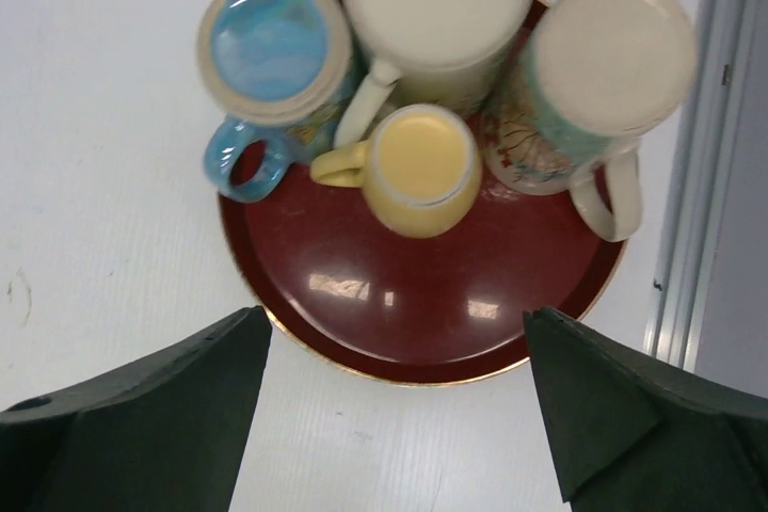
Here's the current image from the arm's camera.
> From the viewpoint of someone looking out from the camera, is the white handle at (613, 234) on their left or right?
Right
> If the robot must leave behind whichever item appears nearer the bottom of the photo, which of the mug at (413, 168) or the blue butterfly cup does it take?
The blue butterfly cup
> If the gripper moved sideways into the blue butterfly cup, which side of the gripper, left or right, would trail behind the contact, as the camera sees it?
Right
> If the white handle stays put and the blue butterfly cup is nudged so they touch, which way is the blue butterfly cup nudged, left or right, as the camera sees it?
Right
